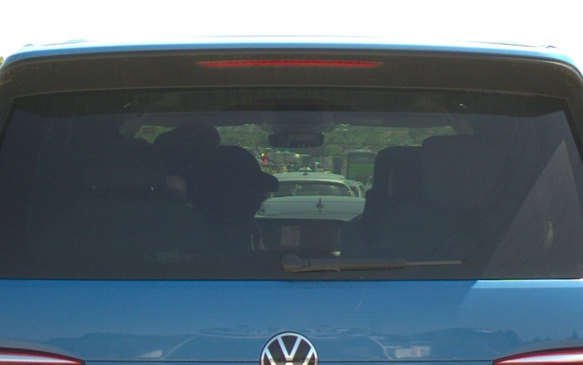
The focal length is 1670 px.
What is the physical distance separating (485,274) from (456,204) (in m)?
0.20

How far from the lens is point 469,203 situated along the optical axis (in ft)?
12.8

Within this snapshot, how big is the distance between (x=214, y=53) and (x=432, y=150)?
2.87 feet

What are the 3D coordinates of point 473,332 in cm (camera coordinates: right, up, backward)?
(42, -34, -379)

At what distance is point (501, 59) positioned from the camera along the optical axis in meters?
4.11

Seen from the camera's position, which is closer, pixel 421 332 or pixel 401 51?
pixel 421 332

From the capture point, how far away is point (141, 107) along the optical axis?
395 cm

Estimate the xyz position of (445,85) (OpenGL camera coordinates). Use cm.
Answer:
(36, 22, -387)

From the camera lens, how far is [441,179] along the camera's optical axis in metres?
4.00

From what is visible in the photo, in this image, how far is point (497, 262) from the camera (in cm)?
387

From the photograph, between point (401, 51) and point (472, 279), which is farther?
point (401, 51)

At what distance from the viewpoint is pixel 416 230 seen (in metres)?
3.98

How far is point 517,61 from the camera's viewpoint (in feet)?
14.9

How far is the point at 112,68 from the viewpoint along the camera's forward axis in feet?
12.6

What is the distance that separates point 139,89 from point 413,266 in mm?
751

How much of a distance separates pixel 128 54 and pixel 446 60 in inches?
32.8

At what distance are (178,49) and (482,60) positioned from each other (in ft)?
2.85

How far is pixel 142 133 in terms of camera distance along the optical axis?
3947mm

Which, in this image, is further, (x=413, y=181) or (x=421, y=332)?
(x=413, y=181)

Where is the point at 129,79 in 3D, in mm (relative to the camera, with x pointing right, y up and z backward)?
(-371, 234, -3832)

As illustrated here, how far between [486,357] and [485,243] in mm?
286
